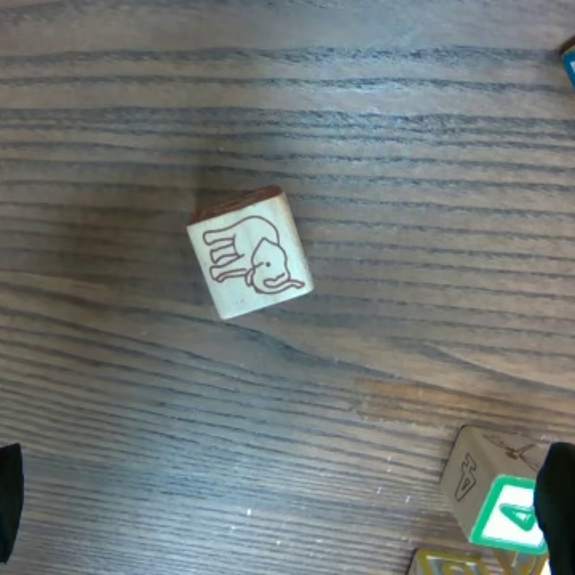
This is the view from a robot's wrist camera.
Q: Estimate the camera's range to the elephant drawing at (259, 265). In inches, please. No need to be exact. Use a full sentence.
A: The z-distance from the camera to the elephant drawing at (259, 265) is 6 inches.
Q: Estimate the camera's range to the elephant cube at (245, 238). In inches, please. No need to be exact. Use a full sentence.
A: The z-distance from the camera to the elephant cube at (245, 238) is 6 inches.
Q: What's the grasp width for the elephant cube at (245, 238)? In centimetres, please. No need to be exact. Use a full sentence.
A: The elephant cube at (245, 238) is approximately 3 centimetres in width.
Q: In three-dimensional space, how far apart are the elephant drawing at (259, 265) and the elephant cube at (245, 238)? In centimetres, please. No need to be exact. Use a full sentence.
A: Measured point to point, the elephant drawing at (259, 265) and the elephant cube at (245, 238) are 1 centimetre apart.
